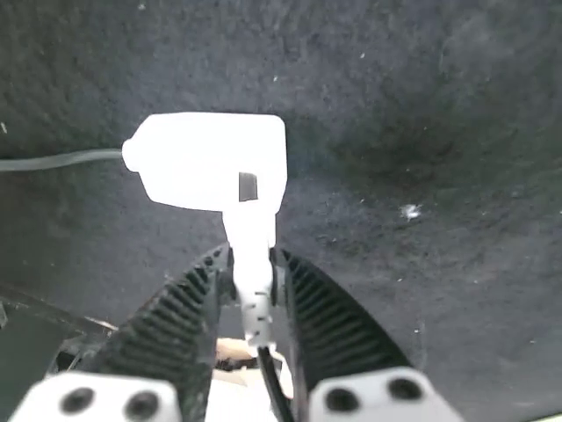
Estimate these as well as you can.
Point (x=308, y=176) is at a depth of 15 cm.
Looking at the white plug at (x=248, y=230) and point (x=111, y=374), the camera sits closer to point (x=111, y=374).
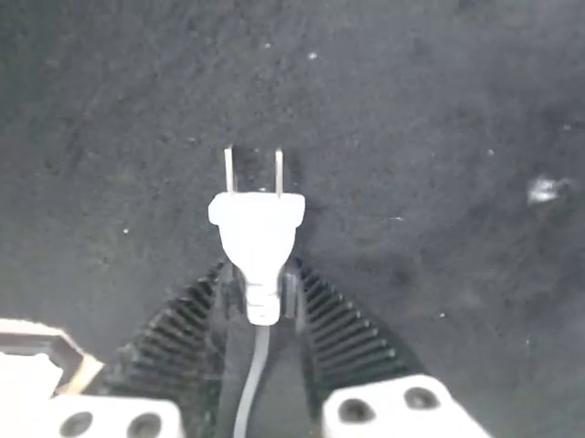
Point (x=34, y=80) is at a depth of 10 cm.
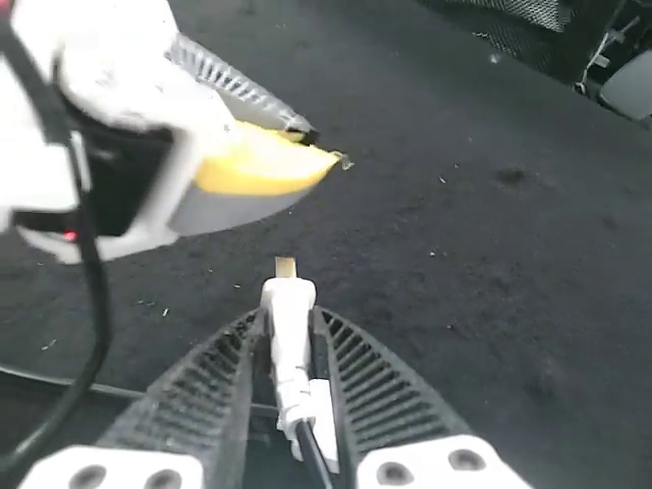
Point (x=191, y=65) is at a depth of 15 cm.
